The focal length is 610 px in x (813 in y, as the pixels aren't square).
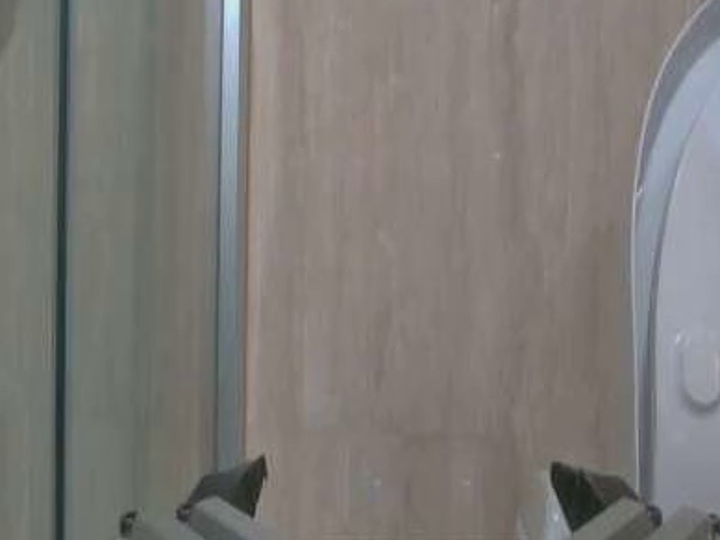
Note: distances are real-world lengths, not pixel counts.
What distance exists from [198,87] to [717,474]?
23.01 inches

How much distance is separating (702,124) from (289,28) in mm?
484

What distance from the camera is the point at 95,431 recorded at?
44.3cm

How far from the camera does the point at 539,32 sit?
0.73m

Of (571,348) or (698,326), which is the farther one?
(571,348)

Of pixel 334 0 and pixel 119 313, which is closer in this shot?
pixel 119 313

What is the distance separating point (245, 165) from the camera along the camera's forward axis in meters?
0.73

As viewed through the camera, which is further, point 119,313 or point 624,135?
point 624,135

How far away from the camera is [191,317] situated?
0.66 meters

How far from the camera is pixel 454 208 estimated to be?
2.359 feet

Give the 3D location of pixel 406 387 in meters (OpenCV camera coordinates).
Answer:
(0.053, 0.106, 0.703)

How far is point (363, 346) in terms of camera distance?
2.333 feet

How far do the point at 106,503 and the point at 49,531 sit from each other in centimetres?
10.1

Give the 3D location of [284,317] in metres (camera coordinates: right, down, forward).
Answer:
(-0.093, 0.044, 0.721)

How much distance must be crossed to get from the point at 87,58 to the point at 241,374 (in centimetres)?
36.3

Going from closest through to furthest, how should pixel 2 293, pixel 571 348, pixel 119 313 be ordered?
1. pixel 2 293
2. pixel 119 313
3. pixel 571 348

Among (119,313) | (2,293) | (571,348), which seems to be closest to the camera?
(2,293)

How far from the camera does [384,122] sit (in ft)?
2.41

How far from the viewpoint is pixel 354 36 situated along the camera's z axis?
0.75m

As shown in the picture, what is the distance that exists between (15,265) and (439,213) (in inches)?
18.63

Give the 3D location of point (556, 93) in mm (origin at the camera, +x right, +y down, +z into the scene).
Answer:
(239, -162, 723)

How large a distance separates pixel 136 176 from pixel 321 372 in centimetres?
28.8

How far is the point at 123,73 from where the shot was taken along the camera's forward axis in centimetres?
48.1
